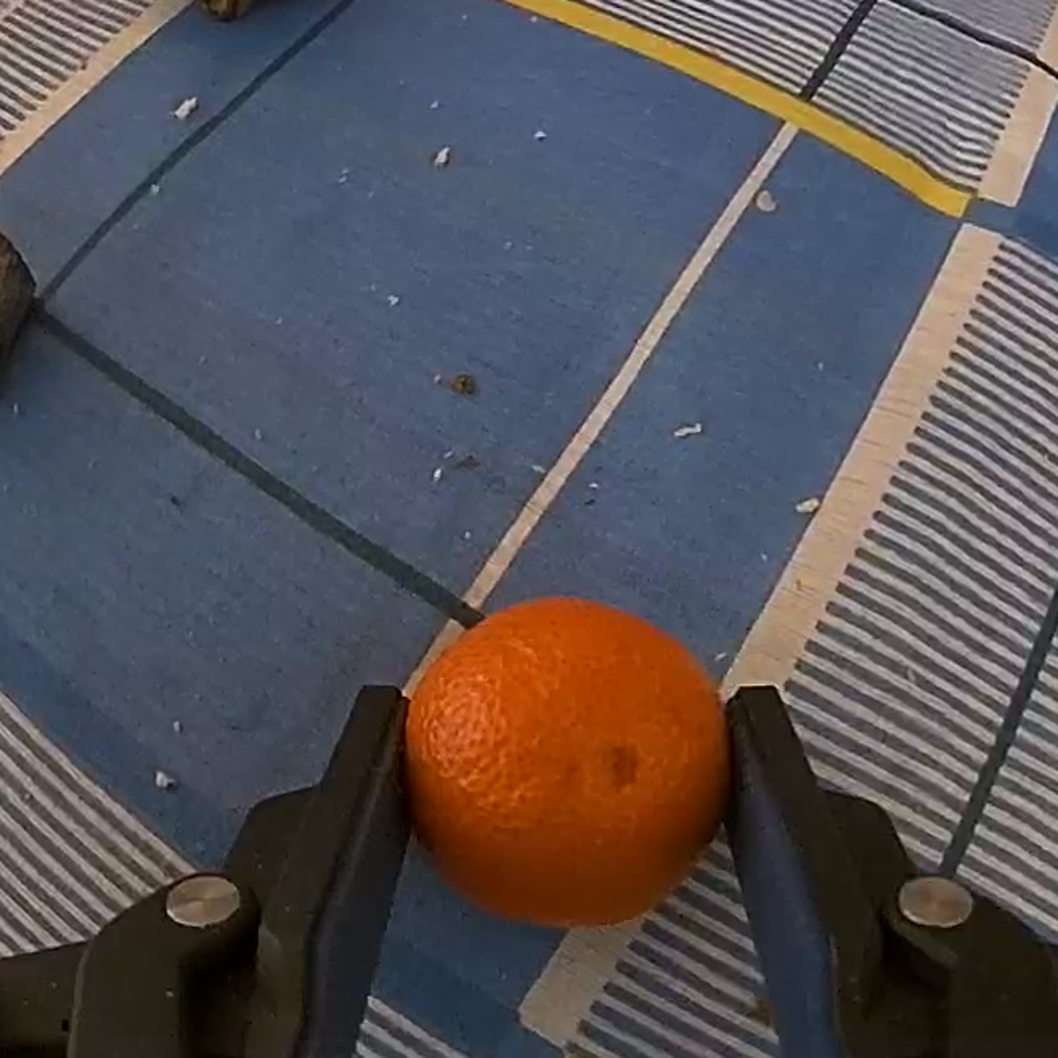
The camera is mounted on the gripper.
Q: Suppose a robot drags the blue checked cloth at pixel (983, 260) a little to the left. Relative to the image, is that toward the centre or away from the centre?
Options: toward the centre | away from the centre
A: toward the centre
Q: Panning which way, right or left, would carry the blue checked cloth at pixel (983, 260) out of view before it ever reaches the centre?
Options: left | right
A: left
